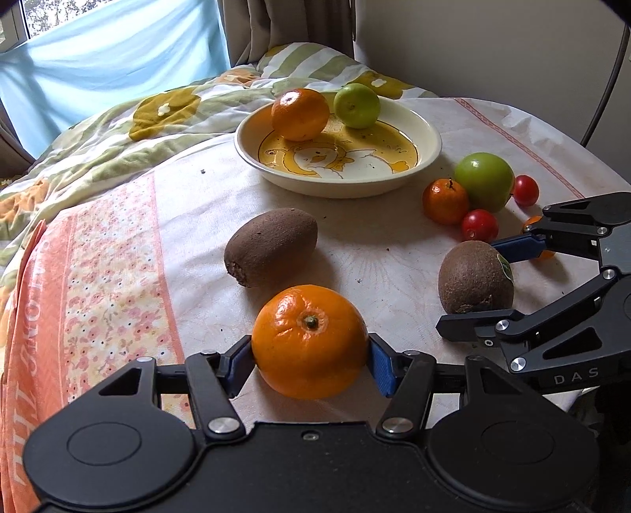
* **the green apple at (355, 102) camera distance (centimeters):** 26.8
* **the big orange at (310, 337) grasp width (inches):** 2.0
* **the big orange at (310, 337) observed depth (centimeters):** 11.9
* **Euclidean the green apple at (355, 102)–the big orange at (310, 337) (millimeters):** 258
